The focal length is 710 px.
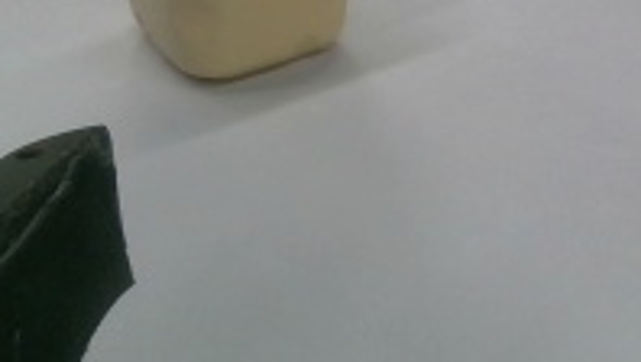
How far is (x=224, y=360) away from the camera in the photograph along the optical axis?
201mm

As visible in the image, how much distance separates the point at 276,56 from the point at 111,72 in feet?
0.236

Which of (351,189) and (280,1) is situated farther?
(280,1)

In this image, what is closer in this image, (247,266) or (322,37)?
(247,266)

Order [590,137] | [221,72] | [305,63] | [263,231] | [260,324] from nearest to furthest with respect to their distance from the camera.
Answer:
[260,324], [263,231], [590,137], [221,72], [305,63]

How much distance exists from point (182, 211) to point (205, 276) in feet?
0.102

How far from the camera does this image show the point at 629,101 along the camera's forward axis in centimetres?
29.1

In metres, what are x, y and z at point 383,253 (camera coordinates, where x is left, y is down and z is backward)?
(-0.021, 0.023, -0.229)

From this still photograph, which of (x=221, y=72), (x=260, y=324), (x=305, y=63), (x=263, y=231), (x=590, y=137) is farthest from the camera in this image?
(x=305, y=63)

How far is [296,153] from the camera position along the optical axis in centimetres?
26.7

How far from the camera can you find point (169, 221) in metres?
0.241

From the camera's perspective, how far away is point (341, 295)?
0.216 meters

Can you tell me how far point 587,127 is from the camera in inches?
10.97

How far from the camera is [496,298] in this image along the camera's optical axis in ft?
0.704

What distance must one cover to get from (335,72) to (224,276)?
0.397ft

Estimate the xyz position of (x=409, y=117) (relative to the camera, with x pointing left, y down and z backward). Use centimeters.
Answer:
(-3.7, -2.6, -28.4)

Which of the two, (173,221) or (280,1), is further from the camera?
(280,1)

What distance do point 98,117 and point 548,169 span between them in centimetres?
17.6

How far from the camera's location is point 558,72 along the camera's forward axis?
309 millimetres

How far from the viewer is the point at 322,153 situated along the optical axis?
266mm

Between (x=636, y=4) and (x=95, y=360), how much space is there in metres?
0.315

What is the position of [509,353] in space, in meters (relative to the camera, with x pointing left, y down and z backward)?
(-0.054, 0.049, -0.200)

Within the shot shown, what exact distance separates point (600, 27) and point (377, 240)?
19.1cm
